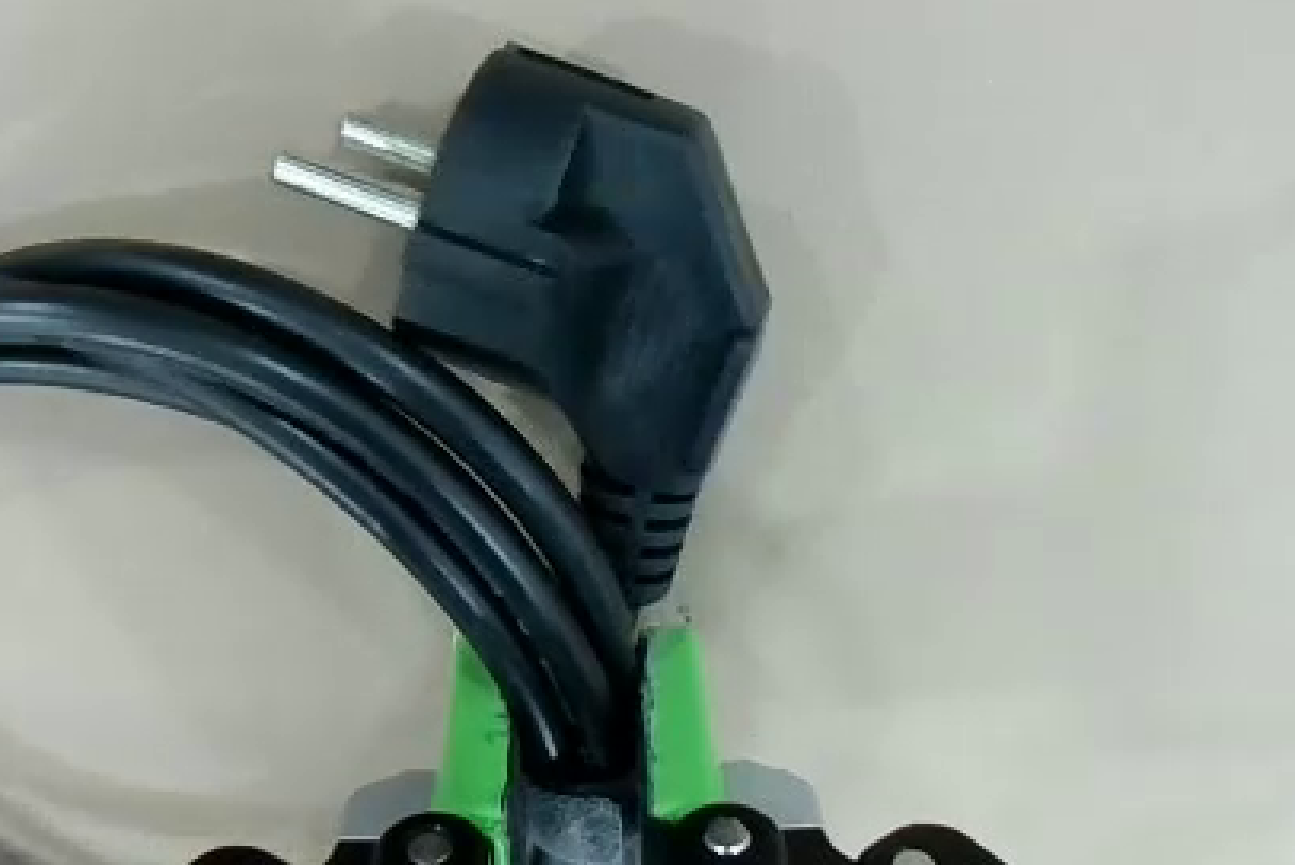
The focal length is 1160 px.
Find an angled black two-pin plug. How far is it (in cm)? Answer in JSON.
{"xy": [578, 256], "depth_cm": 11.5}
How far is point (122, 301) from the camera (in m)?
0.116
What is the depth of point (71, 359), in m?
0.124
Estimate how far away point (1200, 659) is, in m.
0.171
